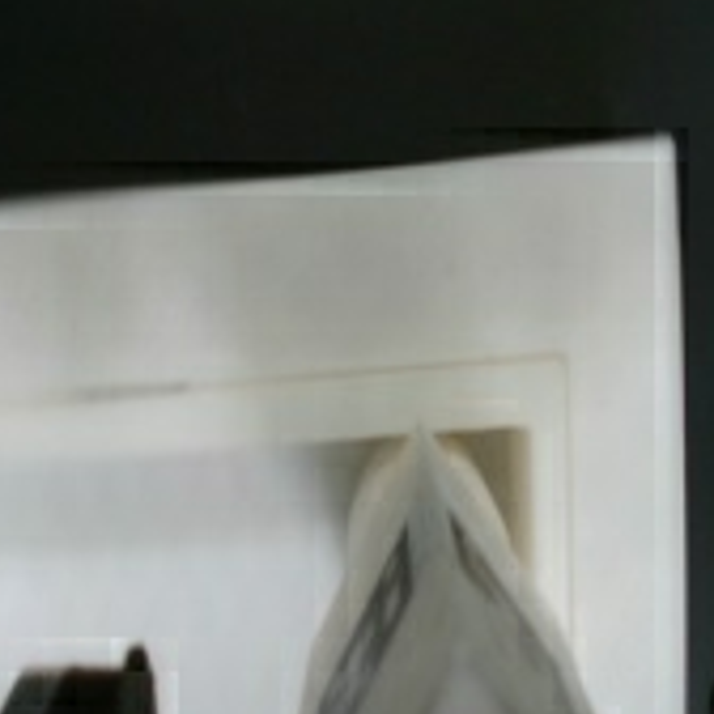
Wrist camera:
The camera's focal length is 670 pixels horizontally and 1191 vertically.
Given 300 mm, is the panel at <163, 359> nearer the camera than that?
(1) Yes (2) No
=> (1) Yes
Given 100 mm, is the leg at <439, 614> nearer the camera than that?
(1) No (2) Yes
=> (2) Yes
Given 280 mm, is the spot at pixel <490, 44> nearer the camera than that?
(1) Yes (2) No
=> (1) Yes
Given 100 mm, is the spot at pixel <82, 622> nearer the camera than that?
(1) No (2) Yes
=> (1) No
Given 50 mm, is the spot at pixel <597, 376> nearer the camera than that?
(1) No (2) Yes
=> (1) No
Given 65 mm, is the spot at pixel <125, 240> nearer the camera than that?
(1) No (2) Yes
=> (1) No
Please report the distance between the lens and the spot at pixel <626, 694>.
(1) 467 mm (2) 236 mm (3) 119 mm (4) 924 mm
=> (3) 119 mm
In this picture, how far from the camera is the spot at pixel <652, 129>?
(1) 66 mm (2) 142 mm
=> (2) 142 mm
